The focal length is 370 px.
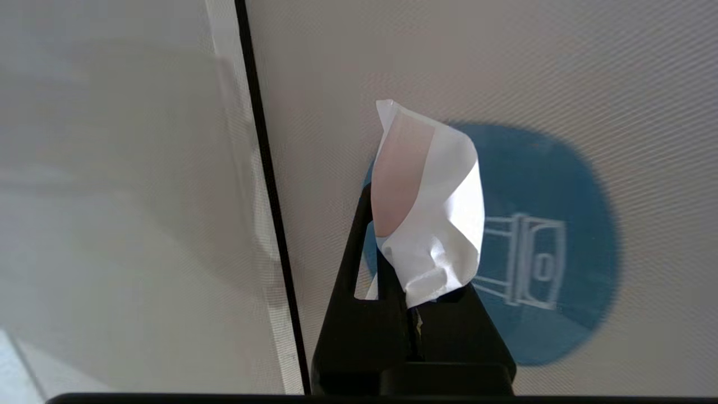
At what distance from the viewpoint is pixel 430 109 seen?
4.49 inches

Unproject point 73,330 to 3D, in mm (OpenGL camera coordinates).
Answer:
(-269, -117, -338)

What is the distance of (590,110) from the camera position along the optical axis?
93 millimetres

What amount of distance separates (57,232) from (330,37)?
26.5 cm

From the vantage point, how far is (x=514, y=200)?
0.367 feet

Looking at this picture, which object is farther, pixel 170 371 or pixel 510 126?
pixel 170 371

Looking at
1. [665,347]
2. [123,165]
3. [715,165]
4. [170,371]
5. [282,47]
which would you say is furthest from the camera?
[170,371]

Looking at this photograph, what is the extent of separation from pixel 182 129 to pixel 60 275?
0.236m

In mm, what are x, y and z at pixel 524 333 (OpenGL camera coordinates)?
(59, -45, -129)

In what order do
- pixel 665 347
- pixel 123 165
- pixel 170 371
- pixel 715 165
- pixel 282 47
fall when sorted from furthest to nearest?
pixel 170 371, pixel 123 165, pixel 282 47, pixel 665 347, pixel 715 165

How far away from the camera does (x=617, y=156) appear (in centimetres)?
9.2

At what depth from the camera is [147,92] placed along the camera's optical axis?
15.9 centimetres

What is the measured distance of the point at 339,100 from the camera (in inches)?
5.14

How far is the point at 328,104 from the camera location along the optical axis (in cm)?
13.4

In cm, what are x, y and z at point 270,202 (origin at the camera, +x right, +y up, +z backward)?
(-4.1, 0.2, -16.8)

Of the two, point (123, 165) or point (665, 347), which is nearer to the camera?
point (665, 347)

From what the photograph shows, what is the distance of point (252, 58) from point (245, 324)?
0.137 metres

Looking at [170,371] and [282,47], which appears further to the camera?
[170,371]

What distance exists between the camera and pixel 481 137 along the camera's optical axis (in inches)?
4.30

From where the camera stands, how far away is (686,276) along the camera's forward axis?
0.095 metres

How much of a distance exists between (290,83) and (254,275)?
0.305 ft

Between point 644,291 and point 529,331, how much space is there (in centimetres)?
3.9

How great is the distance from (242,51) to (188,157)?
0.057 metres
